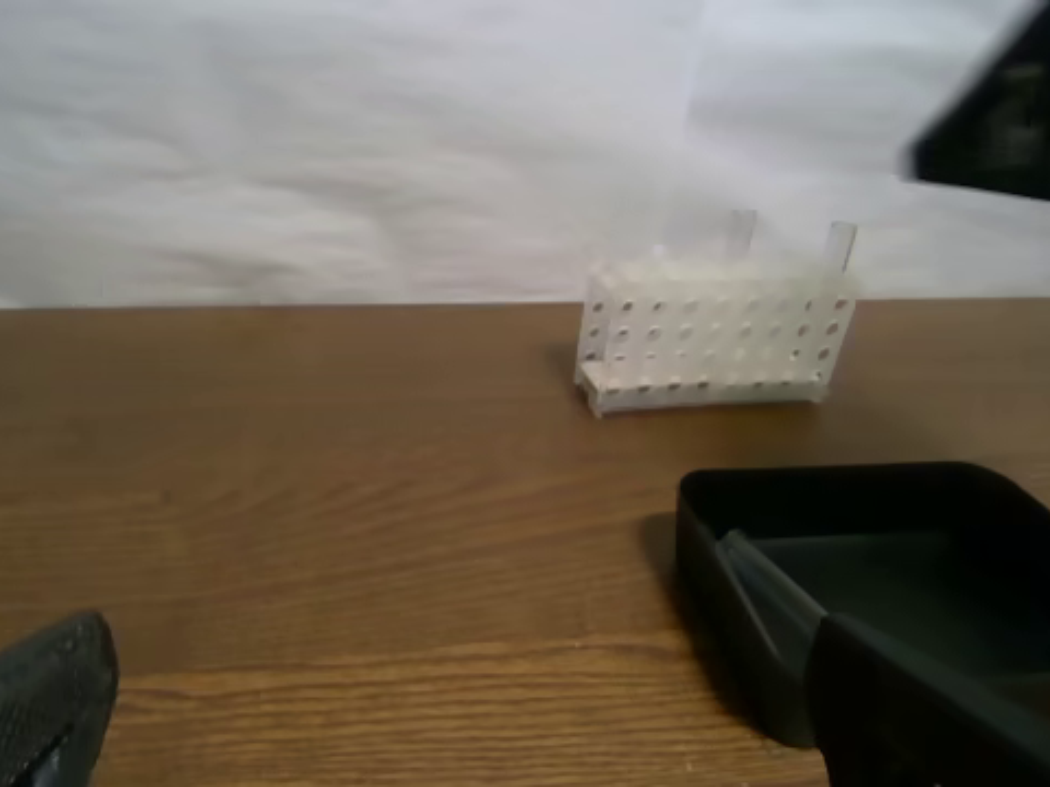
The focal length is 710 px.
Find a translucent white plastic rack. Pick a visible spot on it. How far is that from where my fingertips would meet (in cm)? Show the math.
Where the fingertips would meet: pixel (457, 657), depth ≈ 9.7 cm
Translucent white plastic rack: pixel (712, 331), depth ≈ 47.5 cm
Ahead = object depth - fingertip depth = 47.5 - 9.7 = 37.8 cm
Right of the fingertips ≈ 17.1 cm
Down from the fingertips ≈ -7.9 cm
Total distance = sqrt(ahead^2 + right^2 + down^2) = sqrt(37.8^2 + 17.1^2 + (-7.9)^2) = 42.2 cm
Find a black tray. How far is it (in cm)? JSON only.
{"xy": [919, 547], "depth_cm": 38.0}
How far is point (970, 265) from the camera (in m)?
0.70
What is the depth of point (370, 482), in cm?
41.2
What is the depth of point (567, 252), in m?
0.63
